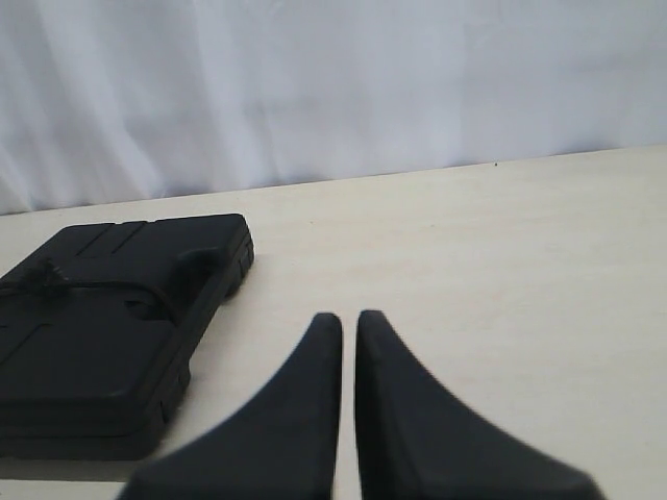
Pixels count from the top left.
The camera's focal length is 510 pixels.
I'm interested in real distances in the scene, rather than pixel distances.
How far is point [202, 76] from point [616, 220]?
Around 50.8cm
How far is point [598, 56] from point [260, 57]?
Around 40.8cm
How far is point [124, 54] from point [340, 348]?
Around 65.7cm
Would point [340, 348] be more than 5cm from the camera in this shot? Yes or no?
Yes
